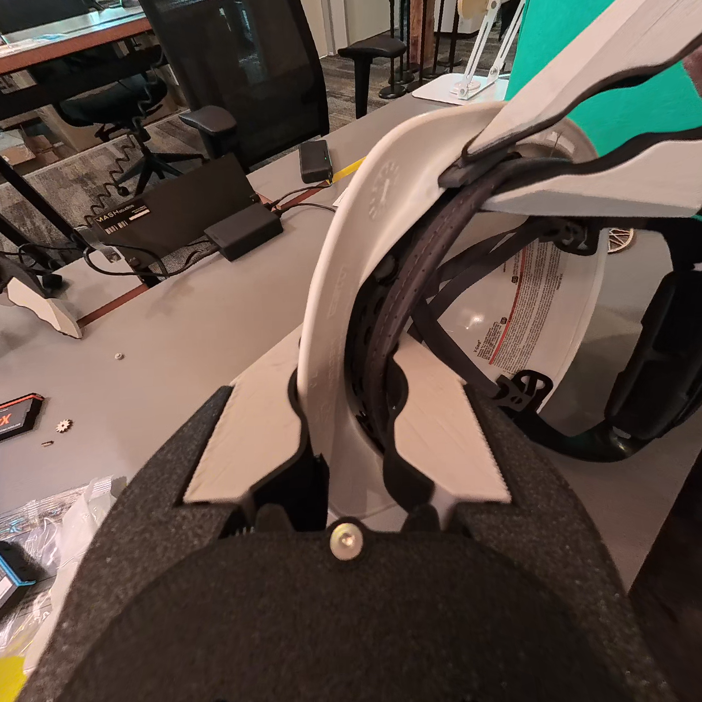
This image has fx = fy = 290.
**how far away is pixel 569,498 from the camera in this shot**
The distance between the lens and pixel 569,498 is 62mm.

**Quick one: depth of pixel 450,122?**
Looking through the camera, pixel 450,122 is about 99mm away.

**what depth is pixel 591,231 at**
The image puts pixel 591,231 at a depth of 160mm.

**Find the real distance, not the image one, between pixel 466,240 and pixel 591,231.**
Measured in 3D, the distance from pixel 466,240 to pixel 591,231 is 72mm.

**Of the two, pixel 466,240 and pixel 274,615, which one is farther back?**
Depth comparison of pixel 466,240 and pixel 274,615: the farther is pixel 466,240.

